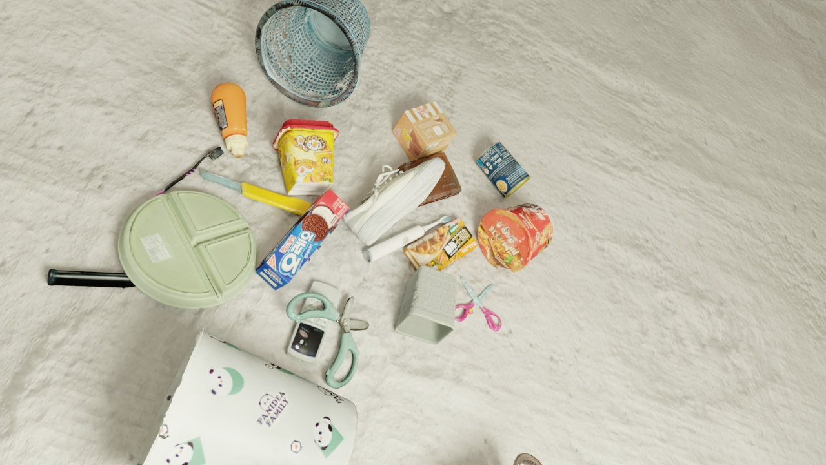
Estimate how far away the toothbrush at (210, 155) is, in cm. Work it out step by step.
Edge pixels: (156, 195), (223, 150)
Physical size across the line of sight: about 14.7 cm
Size in pixels = sqrt((223 - 156)^2 + (195 - 150)^2) = 81 px
Focal length: about 590 px
Distance = focal length * physical size / size in pixels = 590 * 14.7 / 81 = 107.1 cm
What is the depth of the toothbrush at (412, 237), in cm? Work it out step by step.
Edge pixels: (364, 258), (450, 217)
Physical size across the line of sight: about 19.4 cm
Size in pixels = sqrt((450 - 364)^2 + (258 - 217)^2) = 95 px
Distance = focal length * physical size / size in pixels = 590 * 19.4 / 95 = 120.5 cm
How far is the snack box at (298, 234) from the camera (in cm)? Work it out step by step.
Edge pixels: (339, 198), (266, 282)
Physical size across the line of sight: about 20.6 cm
Size in pixels = sqrt((339 - 266)^2 + (282 - 198)^2) = 111 px
Distance = focal length * physical size / size in pixels = 590 * 20.6 / 111 = 109.5 cm
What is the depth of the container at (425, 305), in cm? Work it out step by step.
Edge pixels: (440, 271), (420, 340)
Physical size across the line of sight: about 13.6 cm
Size in pixels = sqrt((440 - 420)^2 + (340 - 271)^2) = 72 px
Distance = focal length * physical size / size in pixels = 590 * 13.6 / 72 = 111.4 cm
